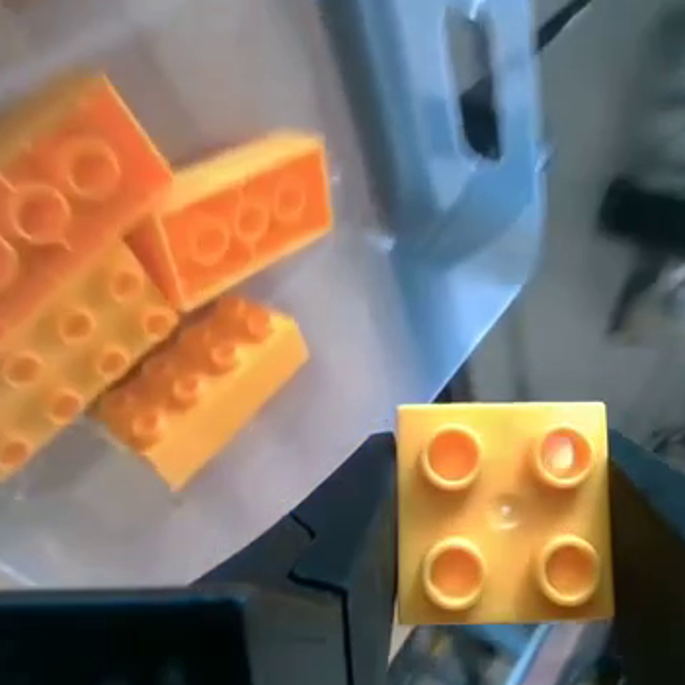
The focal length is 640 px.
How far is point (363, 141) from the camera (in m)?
0.262
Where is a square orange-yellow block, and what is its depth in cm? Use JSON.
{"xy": [504, 498], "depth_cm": 9.1}
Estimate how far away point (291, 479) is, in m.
0.325
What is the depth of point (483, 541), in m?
0.090
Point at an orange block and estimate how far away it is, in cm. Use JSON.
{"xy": [244, 213], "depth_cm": 20.0}
